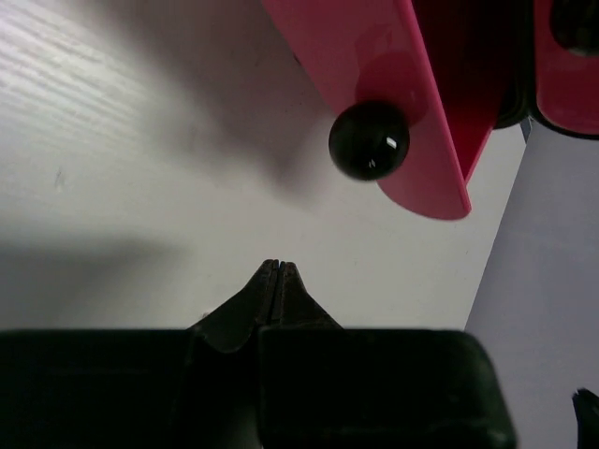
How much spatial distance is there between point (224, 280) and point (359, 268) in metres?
0.165

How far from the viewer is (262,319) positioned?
87 millimetres

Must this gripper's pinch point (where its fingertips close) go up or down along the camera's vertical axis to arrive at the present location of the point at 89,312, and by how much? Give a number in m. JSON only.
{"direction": "down", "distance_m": 0.024}

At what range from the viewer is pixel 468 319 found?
77.8 centimetres

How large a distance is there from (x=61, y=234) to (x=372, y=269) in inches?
11.41

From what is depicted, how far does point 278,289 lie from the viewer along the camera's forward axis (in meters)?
0.109

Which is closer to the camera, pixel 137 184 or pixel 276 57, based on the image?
pixel 137 184

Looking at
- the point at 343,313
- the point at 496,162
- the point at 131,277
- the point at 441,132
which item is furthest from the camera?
the point at 496,162

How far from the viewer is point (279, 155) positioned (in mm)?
240

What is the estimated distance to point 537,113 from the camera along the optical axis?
0.188 metres

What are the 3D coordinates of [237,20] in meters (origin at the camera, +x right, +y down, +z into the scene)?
(-0.029, -0.109, 0.191)

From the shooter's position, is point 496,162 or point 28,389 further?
point 496,162

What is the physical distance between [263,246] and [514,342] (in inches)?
27.27

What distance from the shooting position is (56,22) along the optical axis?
137 mm

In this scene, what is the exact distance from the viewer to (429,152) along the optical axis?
15.1cm

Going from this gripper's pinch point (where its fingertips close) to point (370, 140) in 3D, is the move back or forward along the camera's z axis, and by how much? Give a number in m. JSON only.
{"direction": "back", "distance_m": 0.020}

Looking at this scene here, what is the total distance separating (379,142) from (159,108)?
107 millimetres

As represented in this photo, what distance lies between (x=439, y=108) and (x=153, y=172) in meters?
0.132

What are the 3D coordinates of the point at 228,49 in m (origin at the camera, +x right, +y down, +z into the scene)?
(-0.033, -0.094, 0.192)

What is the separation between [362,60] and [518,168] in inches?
29.66

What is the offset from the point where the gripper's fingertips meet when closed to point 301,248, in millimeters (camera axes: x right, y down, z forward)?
(13, -1, 133)

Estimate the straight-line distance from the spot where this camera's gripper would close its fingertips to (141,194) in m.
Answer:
0.081

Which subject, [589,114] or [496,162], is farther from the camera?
[496,162]

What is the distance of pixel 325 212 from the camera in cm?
29.3

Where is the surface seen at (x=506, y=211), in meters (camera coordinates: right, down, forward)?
(0.456, -0.034, 0.776)

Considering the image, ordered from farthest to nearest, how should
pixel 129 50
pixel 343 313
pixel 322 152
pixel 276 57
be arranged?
1. pixel 343 313
2. pixel 322 152
3. pixel 276 57
4. pixel 129 50

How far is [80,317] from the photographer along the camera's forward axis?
17.2cm
